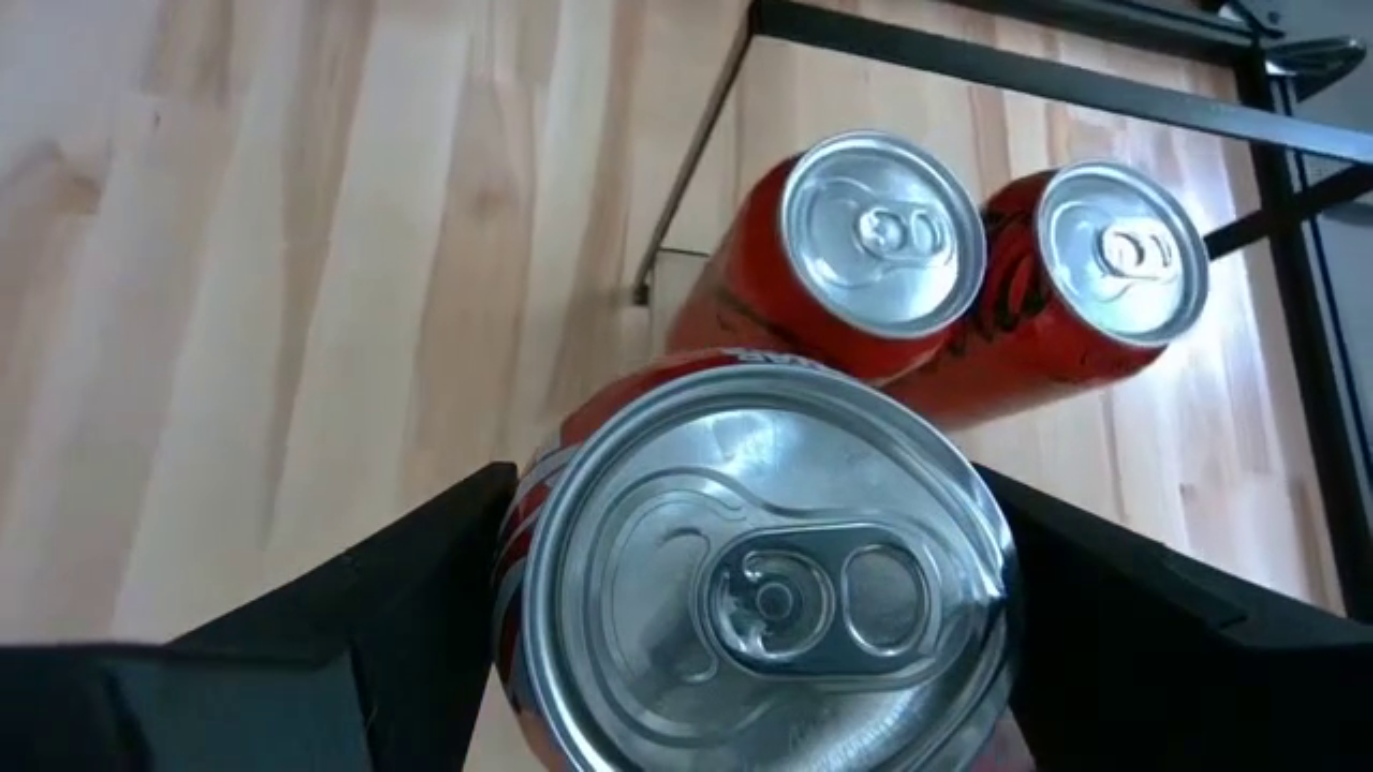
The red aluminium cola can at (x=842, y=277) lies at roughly 161mm from the camera.
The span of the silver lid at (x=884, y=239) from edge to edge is 54mm.
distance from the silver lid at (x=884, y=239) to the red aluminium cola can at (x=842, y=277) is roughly 16mm
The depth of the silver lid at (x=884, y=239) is 166mm.
